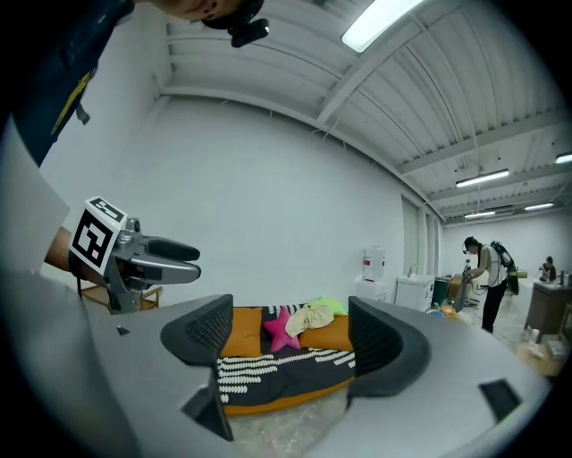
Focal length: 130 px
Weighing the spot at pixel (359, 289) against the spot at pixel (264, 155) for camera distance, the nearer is the spot at pixel (264, 155).
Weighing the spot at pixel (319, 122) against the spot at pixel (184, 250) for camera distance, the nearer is the spot at pixel (184, 250).
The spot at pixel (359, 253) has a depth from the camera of 175 cm.
